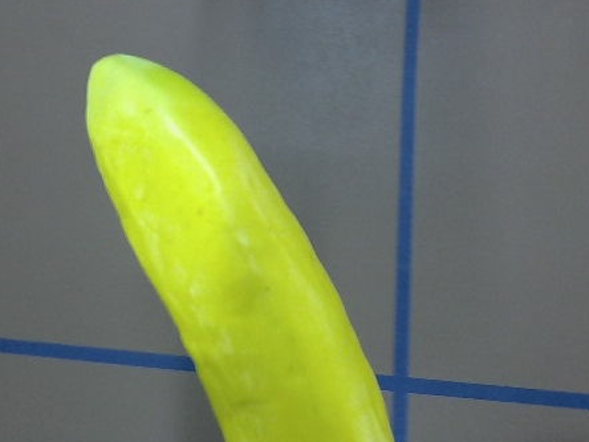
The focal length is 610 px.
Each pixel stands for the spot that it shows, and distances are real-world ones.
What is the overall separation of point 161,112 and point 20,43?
39.5 cm

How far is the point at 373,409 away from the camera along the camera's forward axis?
0.148m

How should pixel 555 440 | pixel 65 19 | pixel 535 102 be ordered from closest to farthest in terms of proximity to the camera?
pixel 555 440
pixel 535 102
pixel 65 19

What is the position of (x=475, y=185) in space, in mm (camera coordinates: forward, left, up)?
(443, -130, 26)

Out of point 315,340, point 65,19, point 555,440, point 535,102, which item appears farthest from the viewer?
point 65,19

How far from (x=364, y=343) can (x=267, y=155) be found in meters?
0.152

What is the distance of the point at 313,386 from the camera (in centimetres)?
13.8

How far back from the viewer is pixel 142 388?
0.438 metres

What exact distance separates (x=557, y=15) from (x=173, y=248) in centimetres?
41.4

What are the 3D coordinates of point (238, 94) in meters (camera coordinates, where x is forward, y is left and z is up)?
(0.464, 0.043, 0.096)

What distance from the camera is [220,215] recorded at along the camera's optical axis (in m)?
0.145

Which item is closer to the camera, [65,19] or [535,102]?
[535,102]

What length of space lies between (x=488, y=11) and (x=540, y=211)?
156 mm

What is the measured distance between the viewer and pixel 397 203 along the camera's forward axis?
445mm

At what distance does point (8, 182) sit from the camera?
1.527 feet

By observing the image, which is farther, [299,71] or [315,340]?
[299,71]

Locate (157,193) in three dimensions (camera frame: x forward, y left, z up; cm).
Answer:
(15.2, 3.4, 0.7)

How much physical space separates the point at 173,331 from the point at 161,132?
12.34 inches

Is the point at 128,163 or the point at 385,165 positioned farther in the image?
the point at 385,165

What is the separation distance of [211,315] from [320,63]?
0.351 metres

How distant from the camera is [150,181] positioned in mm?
153

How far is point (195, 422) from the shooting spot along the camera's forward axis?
433mm

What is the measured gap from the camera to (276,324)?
5.51 inches
